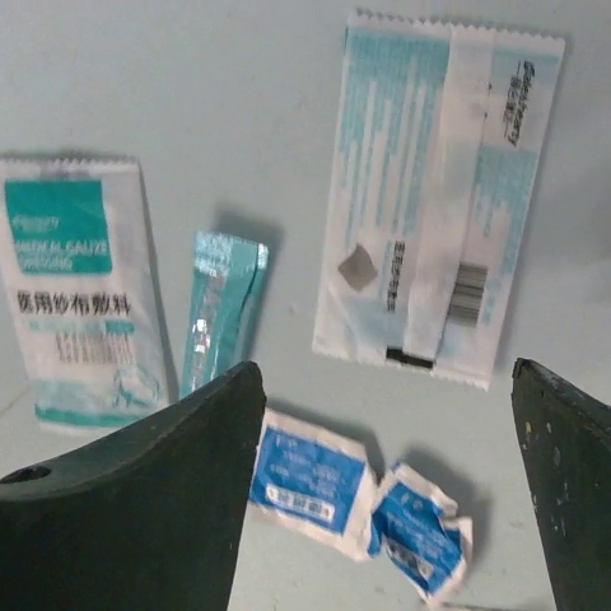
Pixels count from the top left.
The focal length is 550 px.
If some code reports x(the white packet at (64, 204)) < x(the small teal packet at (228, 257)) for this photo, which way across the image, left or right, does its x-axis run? right
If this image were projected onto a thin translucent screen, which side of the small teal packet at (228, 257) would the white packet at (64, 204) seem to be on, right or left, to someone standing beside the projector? left
